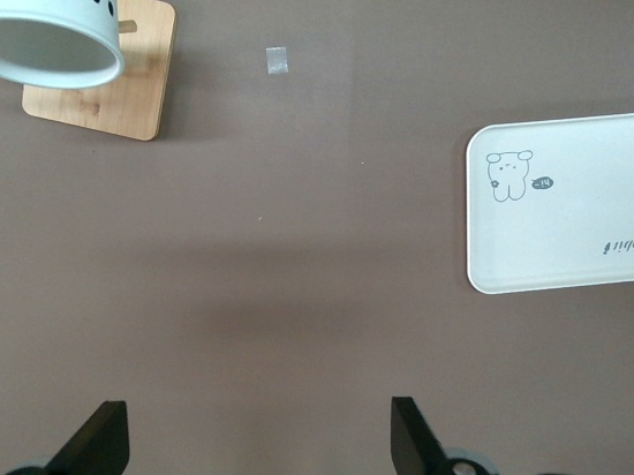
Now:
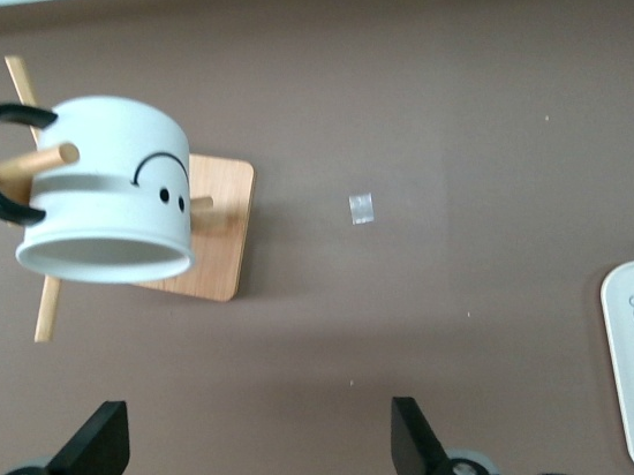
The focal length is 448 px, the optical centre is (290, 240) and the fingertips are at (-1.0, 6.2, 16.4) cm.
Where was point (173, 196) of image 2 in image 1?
out of view
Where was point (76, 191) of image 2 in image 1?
out of view
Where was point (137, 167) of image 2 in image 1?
out of view
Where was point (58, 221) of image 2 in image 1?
out of view
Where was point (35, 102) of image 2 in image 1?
out of view
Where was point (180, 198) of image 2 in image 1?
[109, 3]
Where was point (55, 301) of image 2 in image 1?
out of view
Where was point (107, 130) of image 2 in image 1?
out of view
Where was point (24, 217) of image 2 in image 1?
out of view
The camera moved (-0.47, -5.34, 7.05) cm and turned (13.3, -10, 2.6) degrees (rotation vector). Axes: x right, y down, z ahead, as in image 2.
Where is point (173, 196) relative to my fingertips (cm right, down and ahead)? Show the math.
Same point in image 1: out of view, so can't triangulate
Depth by eye ≈ 25.2 cm
Right of the camera = (x − centre x) × depth ÷ focal length = (173 − 290) × 25.2 ÷ 448 = -6.6 cm
Down from the camera = (y − centre y) × depth ÷ focal length = (196 − 240) × 25.2 ÷ 448 = -2.5 cm
From the fingertips = (right, down, depth) − fingertips = (-6.6, -2.5, 25.2) − (-1.0, 6.2, 16.4) = (-5.6, -8.7, 8.8) cm
Would closing now pinch that exact spot? no
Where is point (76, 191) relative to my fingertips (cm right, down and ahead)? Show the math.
Same point in image 1: out of view, so can't triangulate
Depth by eye ≈ 22.5 cm
Right of the camera = (x − centre x) × depth ÷ focal length = (76 − 290) × 22.5 ÷ 448 = -10.7 cm
Down from the camera = (y − centre y) × depth ÷ focal length = (191 − 240) × 22.5 ÷ 448 = -2.5 cm
From the fingertips = (right, down, depth) − fingertips = (-10.7, -2.5, 22.5) − (-1.0, 6.2, 16.4) = (-9.7, -8.7, 6.1) cm
Would closing now pinch that exact spot? no
